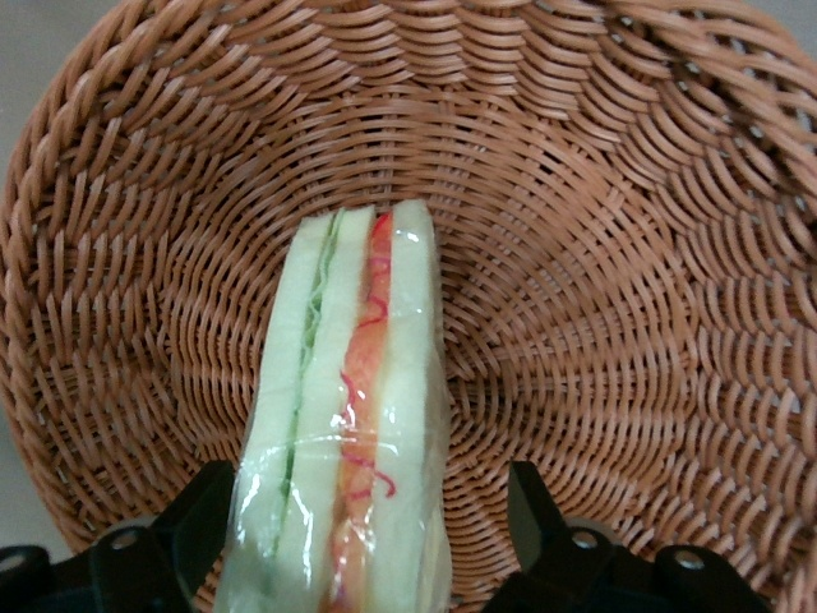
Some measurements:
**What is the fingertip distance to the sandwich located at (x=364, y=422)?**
4.2 cm

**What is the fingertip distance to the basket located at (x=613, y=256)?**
11.0 cm

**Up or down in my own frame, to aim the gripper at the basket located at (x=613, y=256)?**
up

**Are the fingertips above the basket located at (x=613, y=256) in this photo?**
no

